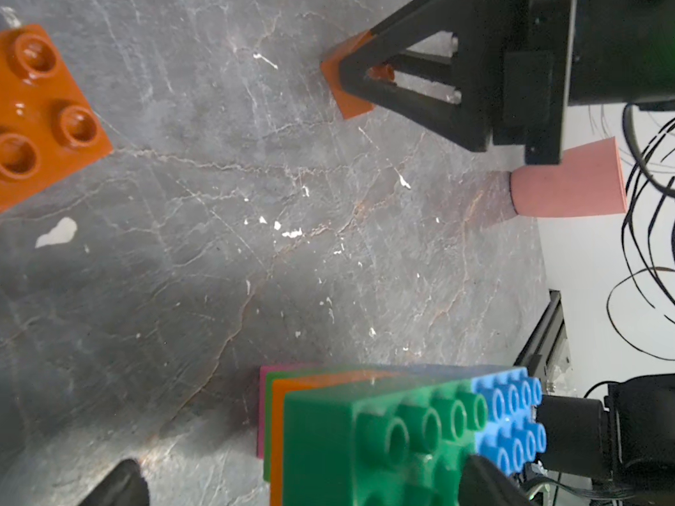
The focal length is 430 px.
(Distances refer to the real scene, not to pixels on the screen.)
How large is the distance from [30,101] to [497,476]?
12.4 centimetres

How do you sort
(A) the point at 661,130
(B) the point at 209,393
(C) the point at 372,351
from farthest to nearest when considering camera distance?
(A) the point at 661,130 → (C) the point at 372,351 → (B) the point at 209,393

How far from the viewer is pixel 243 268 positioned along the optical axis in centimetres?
16.5

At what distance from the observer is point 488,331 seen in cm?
40.2

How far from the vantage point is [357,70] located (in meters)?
0.21

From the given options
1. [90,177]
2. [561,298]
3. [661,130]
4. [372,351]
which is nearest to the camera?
[90,177]

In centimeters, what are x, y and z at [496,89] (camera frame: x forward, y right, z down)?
(17.5, 6.3, -6.2)

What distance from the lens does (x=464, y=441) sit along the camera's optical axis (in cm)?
12.2

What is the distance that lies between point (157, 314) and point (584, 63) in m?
0.18

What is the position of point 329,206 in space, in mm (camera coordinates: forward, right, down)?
(217, -5, -22)

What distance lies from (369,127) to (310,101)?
59 millimetres

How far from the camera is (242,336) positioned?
0.529ft

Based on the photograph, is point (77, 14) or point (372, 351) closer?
point (77, 14)

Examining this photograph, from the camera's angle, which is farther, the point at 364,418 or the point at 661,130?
the point at 661,130

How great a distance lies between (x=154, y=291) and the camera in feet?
0.43

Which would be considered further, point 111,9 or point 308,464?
point 111,9

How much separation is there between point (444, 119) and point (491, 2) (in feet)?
0.16

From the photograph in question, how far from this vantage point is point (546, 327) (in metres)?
0.59

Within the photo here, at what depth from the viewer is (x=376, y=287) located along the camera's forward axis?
0.25m

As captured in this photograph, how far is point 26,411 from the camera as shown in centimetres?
10.1

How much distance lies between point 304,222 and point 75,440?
0.12 m

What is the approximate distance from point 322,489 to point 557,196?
1.591 feet

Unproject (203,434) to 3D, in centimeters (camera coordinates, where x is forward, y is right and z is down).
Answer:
(14.3, -4.6, 5.7)
